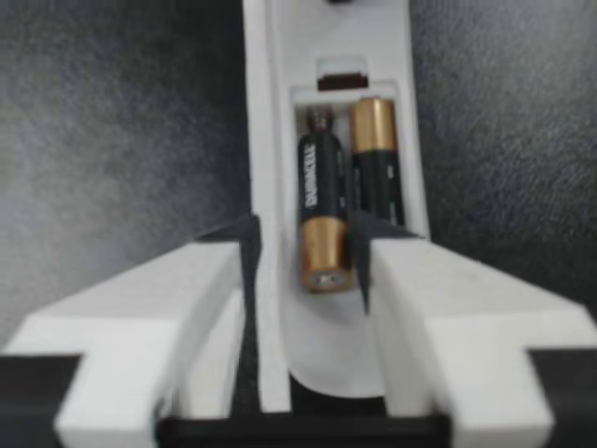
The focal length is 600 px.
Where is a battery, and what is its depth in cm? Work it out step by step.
Pixel: (376, 168)
Opposite edges: (351, 164), (397, 160)
Apparent size = √((397 - 351)² + (164 - 160)²) = 46 px
Real size ≈ 1.3 cm
Distance from the camera = focal length · real size / apparent size = 600 · 1.3 / 46 = 17.0 cm
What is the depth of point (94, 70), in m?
0.208
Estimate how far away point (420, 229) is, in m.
0.166
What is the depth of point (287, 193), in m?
0.171
